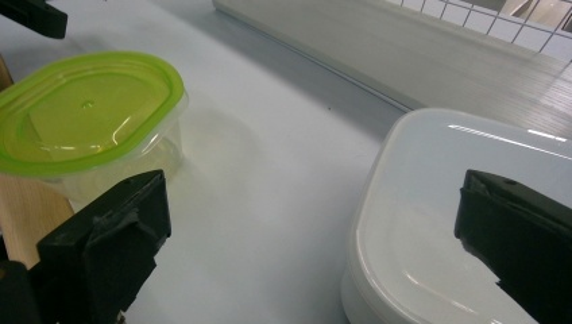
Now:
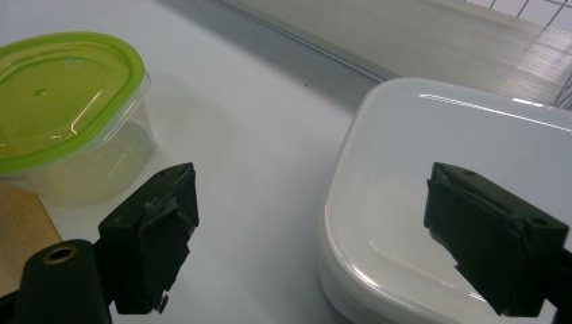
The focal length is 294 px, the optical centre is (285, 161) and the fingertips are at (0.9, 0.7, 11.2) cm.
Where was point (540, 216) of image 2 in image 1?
out of view
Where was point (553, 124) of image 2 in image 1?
out of view
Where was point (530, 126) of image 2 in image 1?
[556, 160]
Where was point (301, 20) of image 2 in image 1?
[328, 48]
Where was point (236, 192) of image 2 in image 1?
[258, 210]
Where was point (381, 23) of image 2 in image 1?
[405, 54]
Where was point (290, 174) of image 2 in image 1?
[312, 196]
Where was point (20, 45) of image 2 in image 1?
[74, 60]
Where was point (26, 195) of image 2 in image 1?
[57, 197]
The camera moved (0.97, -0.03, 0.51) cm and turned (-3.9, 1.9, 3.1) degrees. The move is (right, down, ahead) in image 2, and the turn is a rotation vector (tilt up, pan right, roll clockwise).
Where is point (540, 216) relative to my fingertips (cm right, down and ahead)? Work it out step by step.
In image 1: out of view, so can't triangulate
Estimated depth ≈ 6.4 cm
Right of the camera = (x − centre x) × depth / focal length = (540 − 285) × 6.4 / 294 = 5.6 cm
Down from the camera = (y − centre y) × depth / focal length = (216 − 161) × 6.4 / 294 = 1.2 cm
From the fingertips = (right, down, depth) − fingertips = (5.6, 1.2, 6.4) − (0.9, 0.7, 11.2) = (4.7, 0.5, -4.8) cm
If I closed now, would that point be between the fingertips? maybe
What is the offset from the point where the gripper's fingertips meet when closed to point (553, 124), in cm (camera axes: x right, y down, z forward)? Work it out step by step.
In image 1: out of view, so can't triangulate
Estimated depth ≈ 19.5 cm
Right of the camera ≈ 18.0 cm
Down from the camera ≈ -2.5 cm
From the fingertips = (right, down, depth) − fingertips = (18.0, -2.5, 19.5) − (0.9, 0.7, 11.2) = (17.1, -3.2, 8.3) cm
If I closed now, would that point be between the fingertips? no
